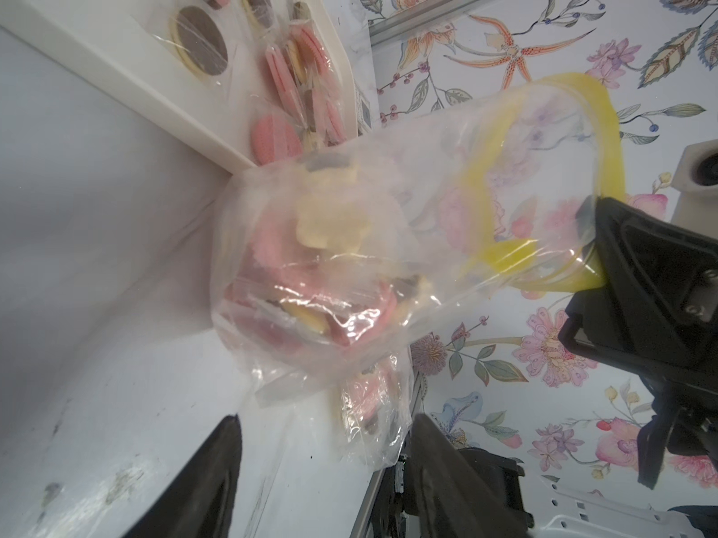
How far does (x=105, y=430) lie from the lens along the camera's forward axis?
101 mm

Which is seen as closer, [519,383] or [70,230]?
[70,230]

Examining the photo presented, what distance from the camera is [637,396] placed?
0.626 metres

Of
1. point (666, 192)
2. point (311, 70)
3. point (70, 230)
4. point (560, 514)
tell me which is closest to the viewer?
point (70, 230)

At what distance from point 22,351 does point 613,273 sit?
23.8cm

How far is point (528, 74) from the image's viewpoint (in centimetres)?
63.6

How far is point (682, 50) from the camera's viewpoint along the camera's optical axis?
1.871 ft

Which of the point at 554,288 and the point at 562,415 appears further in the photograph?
the point at 562,415

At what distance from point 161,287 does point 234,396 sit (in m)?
0.072

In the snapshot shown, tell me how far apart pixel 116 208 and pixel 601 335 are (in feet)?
0.795

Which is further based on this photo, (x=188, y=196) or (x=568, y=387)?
(x=568, y=387)

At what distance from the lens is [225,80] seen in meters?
0.168

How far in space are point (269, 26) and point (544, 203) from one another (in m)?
0.217

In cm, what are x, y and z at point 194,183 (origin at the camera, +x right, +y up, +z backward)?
(-8.6, 4.2, -14.8)

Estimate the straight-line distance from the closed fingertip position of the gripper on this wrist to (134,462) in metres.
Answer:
0.081

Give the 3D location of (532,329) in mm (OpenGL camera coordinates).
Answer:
(353, -116, -667)

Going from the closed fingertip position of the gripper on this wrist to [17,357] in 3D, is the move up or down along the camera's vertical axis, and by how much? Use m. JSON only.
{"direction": "up", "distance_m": 0.024}

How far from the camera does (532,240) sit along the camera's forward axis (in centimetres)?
15.8

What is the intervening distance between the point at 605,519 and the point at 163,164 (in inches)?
21.38

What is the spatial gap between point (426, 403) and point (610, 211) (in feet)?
2.204

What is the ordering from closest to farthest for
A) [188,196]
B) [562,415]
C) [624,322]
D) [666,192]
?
1. [188,196]
2. [624,322]
3. [666,192]
4. [562,415]

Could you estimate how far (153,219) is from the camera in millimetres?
125

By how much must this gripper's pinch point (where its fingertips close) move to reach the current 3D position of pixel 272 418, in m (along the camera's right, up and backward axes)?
(-0.047, -0.042, -0.098)

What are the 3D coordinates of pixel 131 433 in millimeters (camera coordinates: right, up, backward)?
(-88, -60, -109)

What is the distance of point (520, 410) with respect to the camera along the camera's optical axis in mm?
686

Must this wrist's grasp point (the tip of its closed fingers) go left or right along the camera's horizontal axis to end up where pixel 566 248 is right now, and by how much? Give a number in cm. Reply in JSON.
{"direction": "right", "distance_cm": 11.2}

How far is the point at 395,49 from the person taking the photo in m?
0.706
